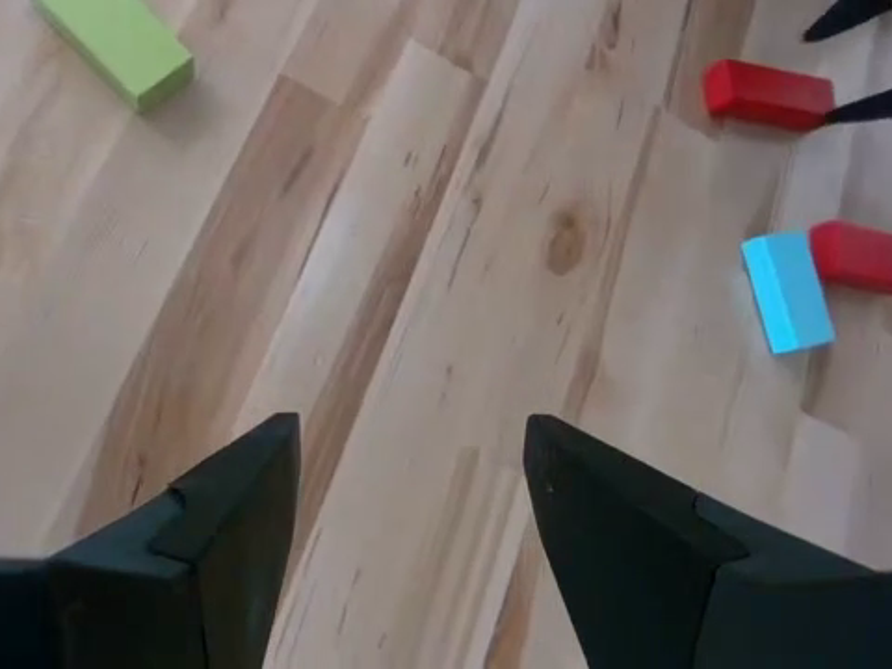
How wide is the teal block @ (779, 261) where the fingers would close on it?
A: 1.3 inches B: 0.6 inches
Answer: A: 1.3 inches
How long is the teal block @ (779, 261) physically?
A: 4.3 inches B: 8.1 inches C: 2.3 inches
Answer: C: 2.3 inches
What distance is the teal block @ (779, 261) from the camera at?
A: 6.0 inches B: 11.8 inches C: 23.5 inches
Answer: B: 11.8 inches
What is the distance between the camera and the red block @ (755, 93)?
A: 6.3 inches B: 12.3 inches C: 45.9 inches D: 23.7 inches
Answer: B: 12.3 inches
